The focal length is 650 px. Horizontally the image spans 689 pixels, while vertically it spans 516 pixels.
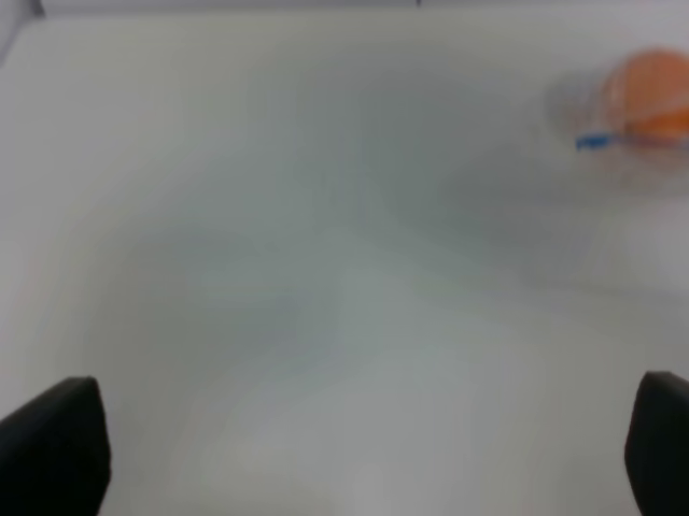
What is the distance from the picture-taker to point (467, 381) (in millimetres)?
324

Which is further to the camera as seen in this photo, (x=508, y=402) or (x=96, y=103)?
(x=96, y=103)

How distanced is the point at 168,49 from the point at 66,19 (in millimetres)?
94

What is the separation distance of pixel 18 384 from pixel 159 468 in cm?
9.0

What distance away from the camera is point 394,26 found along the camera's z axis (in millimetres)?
479

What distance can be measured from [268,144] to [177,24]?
14.7 centimetres

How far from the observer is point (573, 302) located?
345mm

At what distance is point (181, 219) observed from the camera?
387mm

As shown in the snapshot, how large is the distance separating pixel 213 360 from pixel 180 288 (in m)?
0.049

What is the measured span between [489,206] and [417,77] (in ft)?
0.386

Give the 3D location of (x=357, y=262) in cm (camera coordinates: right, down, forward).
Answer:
(0.8, 0.5, 36.5)

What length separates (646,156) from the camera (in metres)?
0.397

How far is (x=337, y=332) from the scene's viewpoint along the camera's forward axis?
0.342 metres

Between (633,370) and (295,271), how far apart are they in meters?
0.180

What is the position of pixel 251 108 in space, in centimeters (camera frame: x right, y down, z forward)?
(-6.2, -9.8, 43.9)

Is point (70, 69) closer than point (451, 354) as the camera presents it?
No

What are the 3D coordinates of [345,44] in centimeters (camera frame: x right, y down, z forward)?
(0.1, -15.0, 47.0)

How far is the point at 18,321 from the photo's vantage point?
1.161ft

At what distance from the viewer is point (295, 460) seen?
0.304m

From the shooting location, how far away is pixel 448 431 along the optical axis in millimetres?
309
